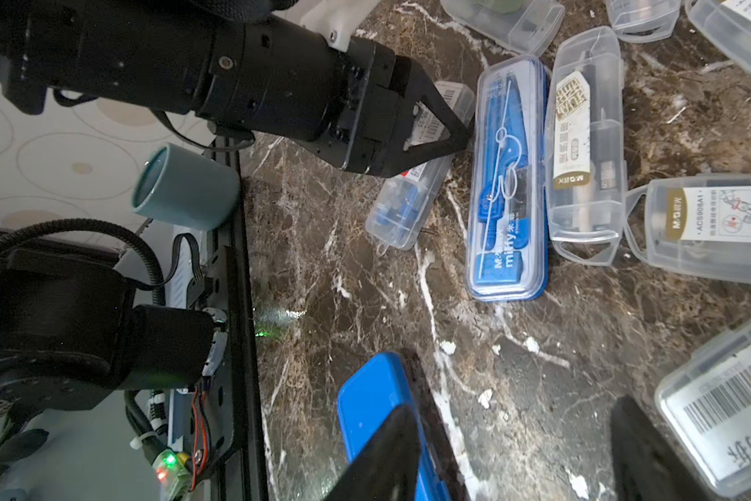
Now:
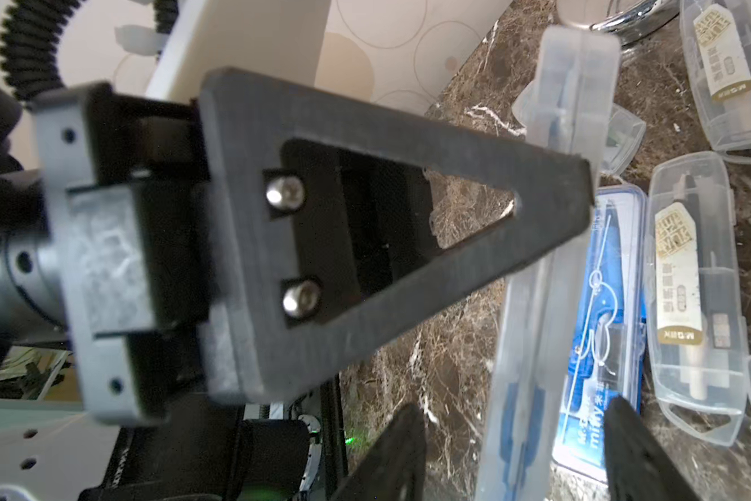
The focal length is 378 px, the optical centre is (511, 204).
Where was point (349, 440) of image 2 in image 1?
[259, 332]
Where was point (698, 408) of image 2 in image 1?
[584, 242]
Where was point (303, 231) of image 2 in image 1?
moved
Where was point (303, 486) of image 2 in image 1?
[206, 371]
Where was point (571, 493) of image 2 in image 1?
[470, 333]
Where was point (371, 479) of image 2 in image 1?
on the gripper
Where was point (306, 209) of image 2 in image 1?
moved
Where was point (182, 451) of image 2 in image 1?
[55, 315]
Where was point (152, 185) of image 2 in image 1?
moved
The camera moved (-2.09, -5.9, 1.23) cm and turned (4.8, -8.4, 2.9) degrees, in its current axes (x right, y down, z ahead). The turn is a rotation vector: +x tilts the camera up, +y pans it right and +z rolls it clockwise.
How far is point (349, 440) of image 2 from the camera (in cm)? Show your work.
In image 1: (259, 332)
Lens distortion: small, but non-square pixels can throw off triangulation
Estimated depth ≈ 34.9 cm
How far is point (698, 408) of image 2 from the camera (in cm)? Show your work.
In image 1: (584, 242)
Lens distortion: small, but non-square pixels can throw off triangulation
Estimated depth ≈ 18.2 cm
